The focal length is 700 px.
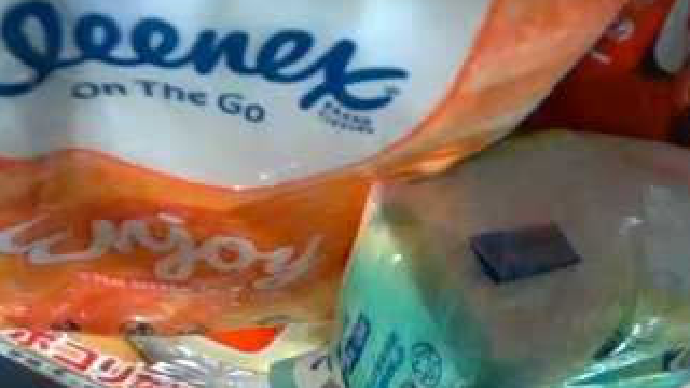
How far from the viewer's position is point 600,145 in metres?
0.072

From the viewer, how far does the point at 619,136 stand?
0.076m

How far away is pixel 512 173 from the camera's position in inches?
2.66

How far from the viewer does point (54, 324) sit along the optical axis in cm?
8.9

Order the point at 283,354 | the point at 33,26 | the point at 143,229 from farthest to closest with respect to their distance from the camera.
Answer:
the point at 283,354
the point at 143,229
the point at 33,26

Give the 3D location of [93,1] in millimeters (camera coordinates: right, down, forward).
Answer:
(-16, -13, 48)

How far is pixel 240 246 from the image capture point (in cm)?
7.7

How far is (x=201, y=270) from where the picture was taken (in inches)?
3.21

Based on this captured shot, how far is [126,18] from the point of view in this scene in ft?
0.162

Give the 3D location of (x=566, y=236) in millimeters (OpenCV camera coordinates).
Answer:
(21, 4, 65)

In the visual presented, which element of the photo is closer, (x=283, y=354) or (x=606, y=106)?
(x=606, y=106)

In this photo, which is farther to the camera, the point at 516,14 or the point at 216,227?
the point at 216,227

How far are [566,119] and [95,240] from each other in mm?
51

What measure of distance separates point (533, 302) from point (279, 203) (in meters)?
0.026

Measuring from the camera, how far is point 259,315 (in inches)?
3.78

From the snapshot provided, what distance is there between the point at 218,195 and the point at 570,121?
0.126 feet

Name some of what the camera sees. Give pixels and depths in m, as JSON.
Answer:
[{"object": "small green packet", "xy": [561, 302], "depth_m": 0.062}, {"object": "Kleenex pack", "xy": [154, 44], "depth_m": 0.051}]
